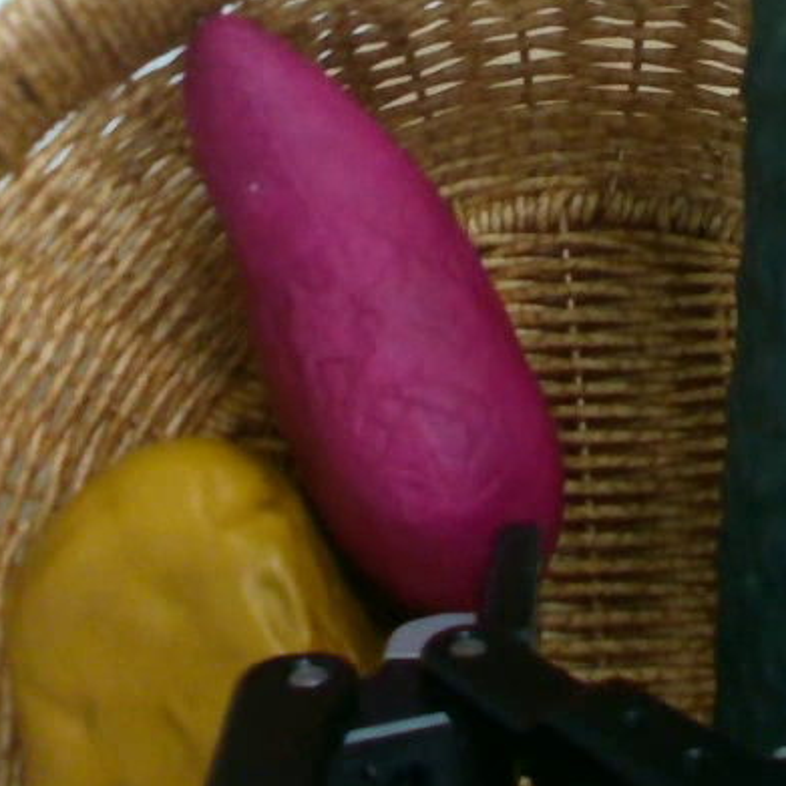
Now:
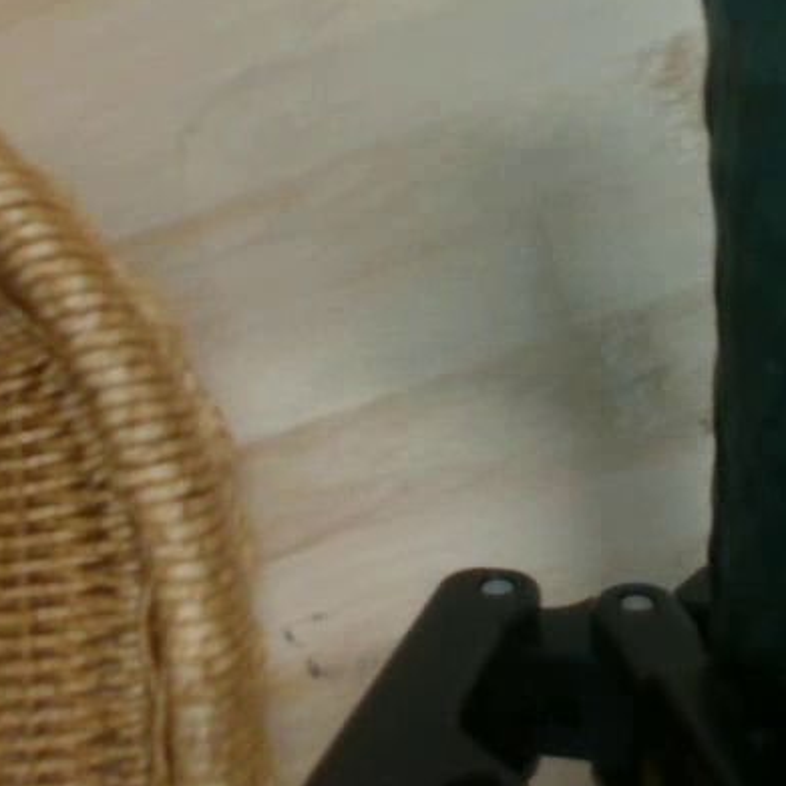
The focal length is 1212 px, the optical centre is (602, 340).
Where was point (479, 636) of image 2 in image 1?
moved
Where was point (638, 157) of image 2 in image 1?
out of view
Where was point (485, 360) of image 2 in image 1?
out of view
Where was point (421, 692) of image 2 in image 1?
on the gripper
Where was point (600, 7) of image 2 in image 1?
out of view
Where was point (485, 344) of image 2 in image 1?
out of view
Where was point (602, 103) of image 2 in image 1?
out of view
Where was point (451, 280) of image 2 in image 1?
out of view
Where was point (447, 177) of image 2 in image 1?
out of view
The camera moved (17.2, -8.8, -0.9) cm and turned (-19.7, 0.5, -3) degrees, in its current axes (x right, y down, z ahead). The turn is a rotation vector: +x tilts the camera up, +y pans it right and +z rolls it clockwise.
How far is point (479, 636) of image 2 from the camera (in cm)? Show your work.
In image 1: it moved, so can't triangulate
Estimated depth ≈ 12.9 cm
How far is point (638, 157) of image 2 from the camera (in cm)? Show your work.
In image 1: out of view, so can't triangulate
Estimated depth ≈ 24.1 cm
